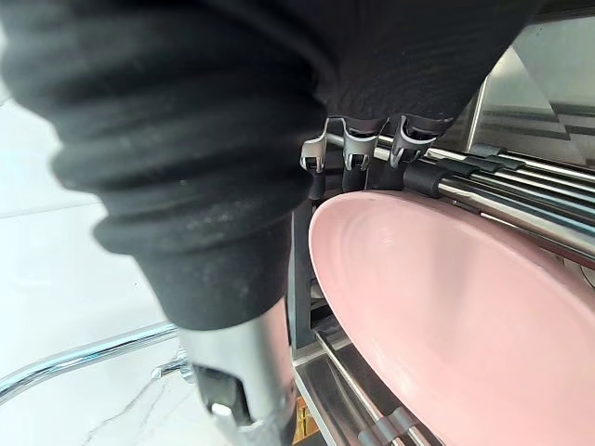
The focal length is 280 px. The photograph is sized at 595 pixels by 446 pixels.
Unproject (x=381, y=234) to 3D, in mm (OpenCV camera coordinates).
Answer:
(57, 0, 175)

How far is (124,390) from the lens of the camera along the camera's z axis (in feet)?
1.361

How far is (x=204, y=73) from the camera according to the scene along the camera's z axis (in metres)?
0.039

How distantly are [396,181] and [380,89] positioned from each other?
75 mm

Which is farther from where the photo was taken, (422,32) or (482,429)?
(482,429)

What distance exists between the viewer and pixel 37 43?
35 mm

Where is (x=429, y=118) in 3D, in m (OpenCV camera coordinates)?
(0.040, -0.033, 0.080)

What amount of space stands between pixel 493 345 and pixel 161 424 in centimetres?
55.0

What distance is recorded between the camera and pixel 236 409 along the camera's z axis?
0.061 m

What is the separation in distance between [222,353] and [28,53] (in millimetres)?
57

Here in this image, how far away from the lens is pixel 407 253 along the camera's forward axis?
166mm

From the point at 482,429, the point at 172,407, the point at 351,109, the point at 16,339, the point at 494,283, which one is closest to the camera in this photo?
the point at 351,109

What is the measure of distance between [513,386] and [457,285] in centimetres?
5.6

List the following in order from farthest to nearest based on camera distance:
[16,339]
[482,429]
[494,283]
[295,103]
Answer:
[16,339]
[482,429]
[494,283]
[295,103]

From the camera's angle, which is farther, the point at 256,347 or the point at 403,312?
the point at 403,312

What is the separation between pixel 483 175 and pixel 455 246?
0.033m

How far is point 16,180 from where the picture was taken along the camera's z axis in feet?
0.838

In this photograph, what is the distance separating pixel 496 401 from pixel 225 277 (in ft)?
0.613

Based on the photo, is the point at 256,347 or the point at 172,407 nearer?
the point at 256,347

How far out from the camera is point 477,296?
0.437 ft

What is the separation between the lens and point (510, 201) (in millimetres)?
104

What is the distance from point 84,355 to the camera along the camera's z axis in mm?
357

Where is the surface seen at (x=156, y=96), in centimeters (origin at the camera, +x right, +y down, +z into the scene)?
(-1.8, -1.9, 3.8)
